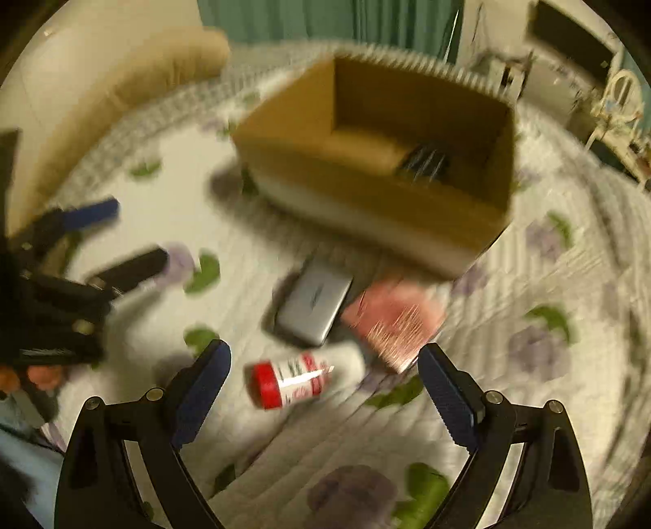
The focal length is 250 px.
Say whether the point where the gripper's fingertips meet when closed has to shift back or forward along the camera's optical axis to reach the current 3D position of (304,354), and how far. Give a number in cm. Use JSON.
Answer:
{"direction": "forward", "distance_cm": 4.7}

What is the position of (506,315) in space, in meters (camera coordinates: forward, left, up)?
(0.164, -0.148, -0.034)

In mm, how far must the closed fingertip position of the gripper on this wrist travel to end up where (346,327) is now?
62

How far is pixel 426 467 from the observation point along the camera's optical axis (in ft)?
0.29

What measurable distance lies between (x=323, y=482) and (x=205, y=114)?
416 millimetres

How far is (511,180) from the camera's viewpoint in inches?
5.05

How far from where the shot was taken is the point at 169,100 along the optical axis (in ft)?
0.79

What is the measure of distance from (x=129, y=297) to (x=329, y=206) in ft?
0.61

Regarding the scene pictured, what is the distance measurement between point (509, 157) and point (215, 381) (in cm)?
24.2

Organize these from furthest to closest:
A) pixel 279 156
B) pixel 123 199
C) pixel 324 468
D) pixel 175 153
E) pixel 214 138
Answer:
pixel 214 138 → pixel 175 153 → pixel 123 199 → pixel 279 156 → pixel 324 468

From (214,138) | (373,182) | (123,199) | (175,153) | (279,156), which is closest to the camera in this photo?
(373,182)

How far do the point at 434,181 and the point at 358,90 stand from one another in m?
0.16

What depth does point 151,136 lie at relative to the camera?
224mm

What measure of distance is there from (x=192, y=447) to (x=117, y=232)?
0.645 feet

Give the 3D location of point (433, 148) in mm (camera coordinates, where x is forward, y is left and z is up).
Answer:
(271, -138, 159)

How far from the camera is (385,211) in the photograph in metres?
0.16

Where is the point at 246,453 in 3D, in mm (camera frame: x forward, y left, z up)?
(144, 58, -132)

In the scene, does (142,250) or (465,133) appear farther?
(465,133)

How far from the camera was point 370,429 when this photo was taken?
12.7cm

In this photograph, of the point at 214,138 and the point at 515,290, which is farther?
the point at 214,138

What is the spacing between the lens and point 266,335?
0.20 metres

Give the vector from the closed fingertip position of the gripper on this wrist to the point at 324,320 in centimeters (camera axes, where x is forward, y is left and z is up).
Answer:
(5.6, 0.2, 0.2)

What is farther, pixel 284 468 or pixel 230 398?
pixel 230 398

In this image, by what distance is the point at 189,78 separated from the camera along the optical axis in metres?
0.25

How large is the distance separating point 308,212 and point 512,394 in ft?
0.68

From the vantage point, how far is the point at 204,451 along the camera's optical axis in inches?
5.28

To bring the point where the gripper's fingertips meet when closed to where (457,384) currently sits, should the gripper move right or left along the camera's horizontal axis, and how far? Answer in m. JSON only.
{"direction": "right", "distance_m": 0.045}
